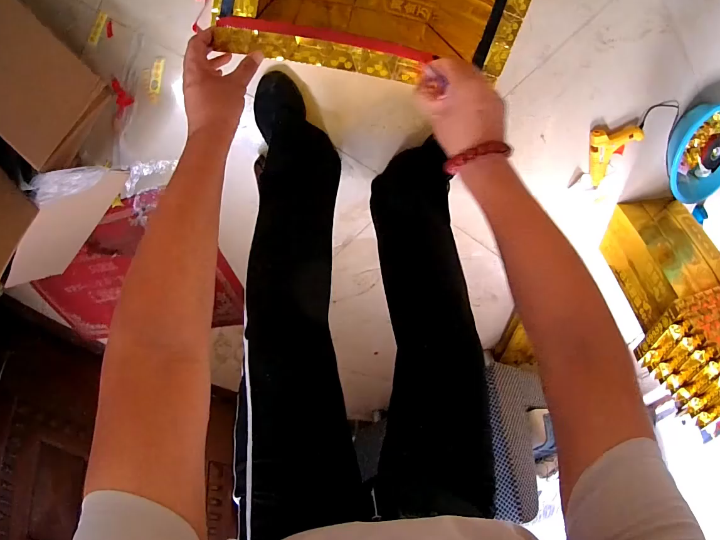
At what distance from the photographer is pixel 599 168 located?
0.86 metres

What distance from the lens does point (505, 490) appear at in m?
0.50

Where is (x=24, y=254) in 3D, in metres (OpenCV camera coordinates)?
(-0.672, -0.014, 0.553)

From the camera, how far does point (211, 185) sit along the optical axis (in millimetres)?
320

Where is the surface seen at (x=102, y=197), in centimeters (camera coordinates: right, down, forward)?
(-49.7, -12.9, 61.2)

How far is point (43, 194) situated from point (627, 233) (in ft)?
4.64

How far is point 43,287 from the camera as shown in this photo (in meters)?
1.12

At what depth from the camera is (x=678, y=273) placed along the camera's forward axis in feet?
2.57

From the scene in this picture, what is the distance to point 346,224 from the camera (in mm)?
979

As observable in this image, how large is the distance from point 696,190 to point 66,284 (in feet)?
7.08

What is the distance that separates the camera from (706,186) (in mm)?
826

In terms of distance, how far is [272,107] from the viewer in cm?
65.3

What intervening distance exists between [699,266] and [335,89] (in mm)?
1069

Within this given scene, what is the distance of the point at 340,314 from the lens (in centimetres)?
125.7

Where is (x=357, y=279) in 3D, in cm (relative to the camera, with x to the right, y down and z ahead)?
(-0.7, 2.9, 111.2)

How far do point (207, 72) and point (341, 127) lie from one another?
1.505 ft
